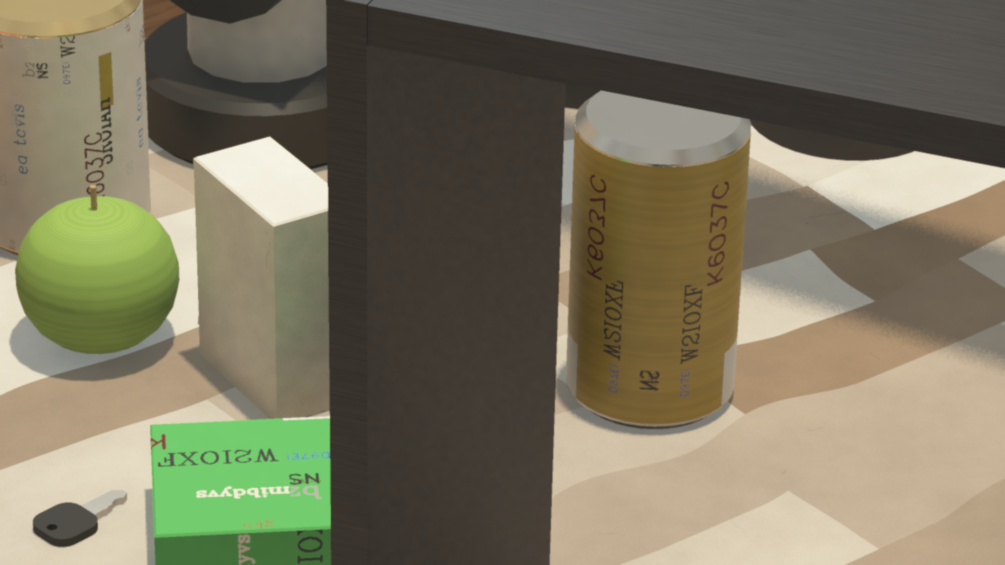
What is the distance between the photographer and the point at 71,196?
132.9 centimetres

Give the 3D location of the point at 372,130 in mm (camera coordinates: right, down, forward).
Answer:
(-34, -39, 837)

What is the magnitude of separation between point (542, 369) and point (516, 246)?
6.5cm

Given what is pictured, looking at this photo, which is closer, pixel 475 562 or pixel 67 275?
pixel 475 562

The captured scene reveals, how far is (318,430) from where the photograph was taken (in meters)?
1.188

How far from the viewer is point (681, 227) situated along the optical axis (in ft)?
3.927

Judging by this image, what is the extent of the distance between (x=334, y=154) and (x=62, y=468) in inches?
16.03

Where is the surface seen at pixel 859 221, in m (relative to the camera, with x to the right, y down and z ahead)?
(0.153, -0.026, 1.391)

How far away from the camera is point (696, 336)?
1224mm

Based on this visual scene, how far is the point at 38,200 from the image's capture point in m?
1.329

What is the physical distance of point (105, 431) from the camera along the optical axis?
48.72 inches

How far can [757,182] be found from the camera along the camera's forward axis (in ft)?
4.657

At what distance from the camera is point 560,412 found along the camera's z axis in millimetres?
1255

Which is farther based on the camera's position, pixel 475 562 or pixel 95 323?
pixel 95 323

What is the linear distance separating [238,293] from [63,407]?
0.082 metres

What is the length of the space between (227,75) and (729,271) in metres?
0.298

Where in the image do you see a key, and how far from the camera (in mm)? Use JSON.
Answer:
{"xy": [74, 519], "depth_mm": 1180}

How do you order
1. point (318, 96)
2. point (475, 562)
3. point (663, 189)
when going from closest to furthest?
point (475, 562) < point (663, 189) < point (318, 96)

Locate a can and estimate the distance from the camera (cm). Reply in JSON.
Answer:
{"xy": [655, 260], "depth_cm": 120.3}
